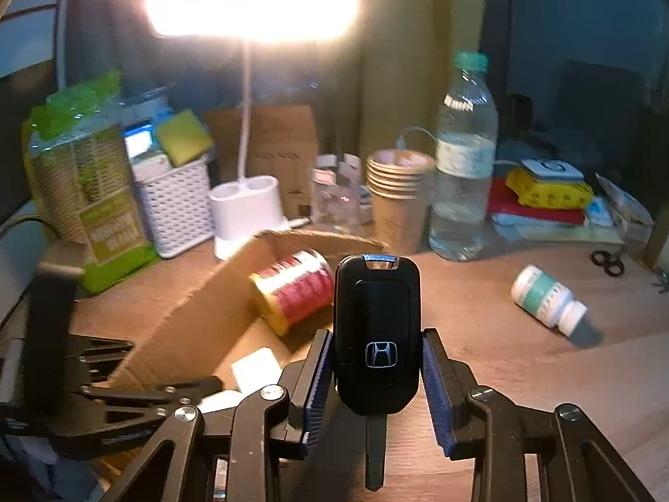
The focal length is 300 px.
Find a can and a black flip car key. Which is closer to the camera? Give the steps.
Can: pixel (298, 285), depth ≈ 22.7 cm
Black flip car key: pixel (378, 348), depth ≈ 10.8 cm
Compare the depths: 10.8 < 22.7
Closer to the camera: black flip car key
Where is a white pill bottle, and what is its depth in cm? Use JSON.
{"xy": [537, 292], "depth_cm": 25.1}
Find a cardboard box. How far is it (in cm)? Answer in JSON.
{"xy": [284, 139], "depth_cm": 34.2}
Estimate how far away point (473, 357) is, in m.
0.235
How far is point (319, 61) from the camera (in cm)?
36.7
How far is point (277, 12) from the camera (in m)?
0.158
